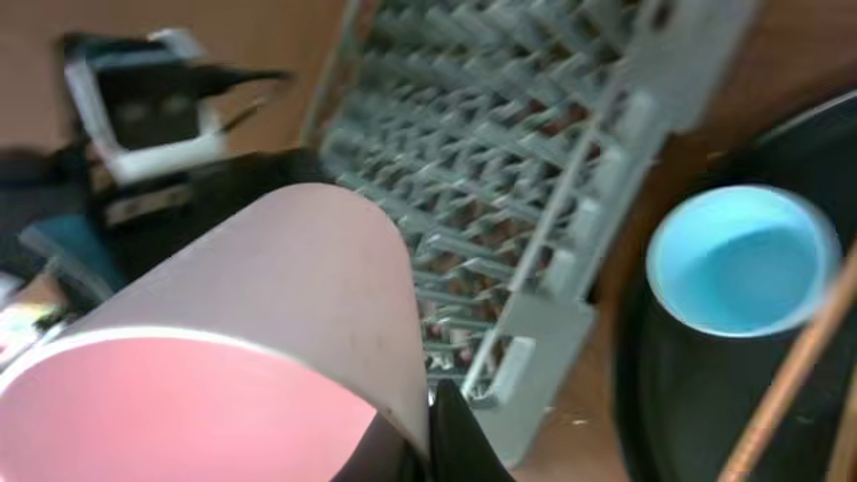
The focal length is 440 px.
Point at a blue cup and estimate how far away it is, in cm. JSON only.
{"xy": [745, 249], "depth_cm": 26.4}
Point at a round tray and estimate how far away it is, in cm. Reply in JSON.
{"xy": [694, 376], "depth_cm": 29.1}
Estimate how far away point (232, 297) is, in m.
0.066
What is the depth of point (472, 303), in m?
0.445
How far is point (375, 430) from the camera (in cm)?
6.8
